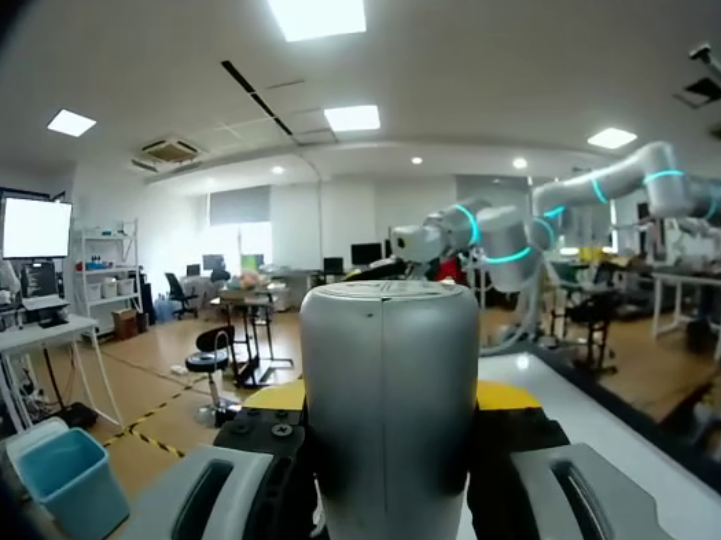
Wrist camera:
### From the camera's point of view, is the spot at pixel (187, 430) or the spot at pixel (195, 275) farther away?
spot at pixel (195, 275)

### Which of the spot at pixel (293, 227) and the spot at pixel (170, 353) is the camera farther from?
spot at pixel (293, 227)

### If I'm looking through this camera, how far away is the spot at pixel (199, 401)? (in m)
1.83

### Give me the depth of the spot at pixel (592, 122). (in m)
2.45

### Straight-line distance, the spot at pixel (170, 353) to the spot at pixel (187, 430)? (in m)
1.69

### Compute the depth of the spot at pixel (173, 158) in camera coordinates. (in m)
3.49

